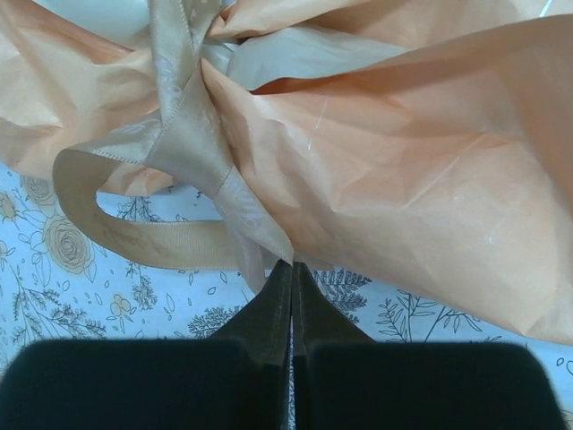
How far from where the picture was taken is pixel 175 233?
200mm

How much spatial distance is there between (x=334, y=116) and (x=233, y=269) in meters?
0.106

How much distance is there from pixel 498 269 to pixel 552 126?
0.147 feet

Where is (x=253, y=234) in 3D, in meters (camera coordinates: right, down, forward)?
(-0.012, 0.007, 0.141)

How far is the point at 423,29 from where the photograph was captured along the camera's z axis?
0.429 ft

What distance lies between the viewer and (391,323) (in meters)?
0.181

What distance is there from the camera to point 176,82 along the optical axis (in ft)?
0.425

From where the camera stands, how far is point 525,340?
0.523ft

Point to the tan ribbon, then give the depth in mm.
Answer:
(187, 143), 132 mm

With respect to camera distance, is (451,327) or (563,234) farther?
(451,327)

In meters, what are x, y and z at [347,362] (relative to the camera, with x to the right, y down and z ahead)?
(0.005, 0.012, 0.032)

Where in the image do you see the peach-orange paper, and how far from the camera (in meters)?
[456, 179], 0.121 meters

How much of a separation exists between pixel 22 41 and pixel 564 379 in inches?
10.31

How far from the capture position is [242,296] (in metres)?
0.209

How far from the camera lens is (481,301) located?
0.122 m

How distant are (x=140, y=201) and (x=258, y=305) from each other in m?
0.146

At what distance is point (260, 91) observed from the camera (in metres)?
0.126

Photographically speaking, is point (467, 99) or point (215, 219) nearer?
point (467, 99)

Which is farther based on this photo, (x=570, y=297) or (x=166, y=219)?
(x=166, y=219)
